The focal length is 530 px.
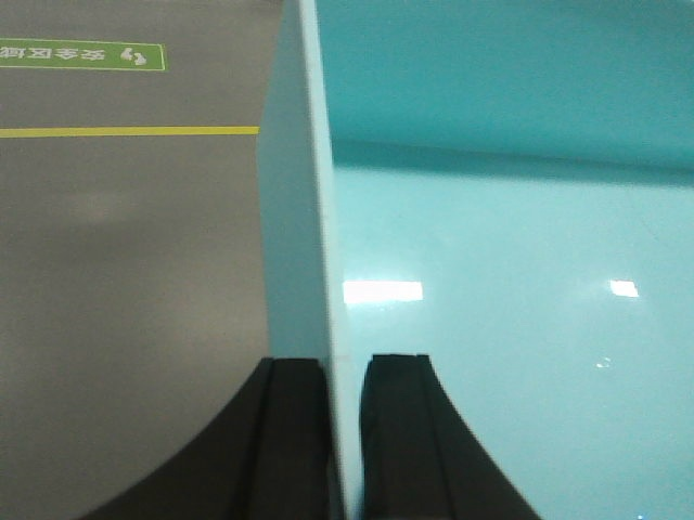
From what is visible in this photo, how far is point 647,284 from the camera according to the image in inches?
10.56

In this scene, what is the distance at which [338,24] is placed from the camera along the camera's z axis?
0.180 metres

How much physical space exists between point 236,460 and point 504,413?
0.166 metres

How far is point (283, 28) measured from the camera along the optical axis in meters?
0.161

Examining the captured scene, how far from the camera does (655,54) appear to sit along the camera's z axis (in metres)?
0.227

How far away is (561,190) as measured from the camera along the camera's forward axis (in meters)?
0.272

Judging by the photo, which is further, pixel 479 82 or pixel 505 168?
pixel 505 168

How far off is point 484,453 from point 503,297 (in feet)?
0.545

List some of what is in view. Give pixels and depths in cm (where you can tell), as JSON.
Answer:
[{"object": "floor", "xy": [130, 272]}, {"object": "blue bin", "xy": [489, 324], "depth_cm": 22.9}]

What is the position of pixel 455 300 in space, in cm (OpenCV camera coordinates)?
(5.2, 2.7, 23.0)

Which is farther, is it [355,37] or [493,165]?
[493,165]

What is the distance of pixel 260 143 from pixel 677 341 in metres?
0.219

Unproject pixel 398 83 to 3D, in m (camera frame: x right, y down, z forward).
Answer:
(0.025, -0.061, 0.211)

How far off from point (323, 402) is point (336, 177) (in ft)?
0.495

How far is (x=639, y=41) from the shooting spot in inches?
8.61

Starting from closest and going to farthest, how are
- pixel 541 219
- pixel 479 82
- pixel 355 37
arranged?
pixel 355 37 → pixel 479 82 → pixel 541 219

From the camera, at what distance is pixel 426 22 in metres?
0.190

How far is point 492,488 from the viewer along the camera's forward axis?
0.238 ft
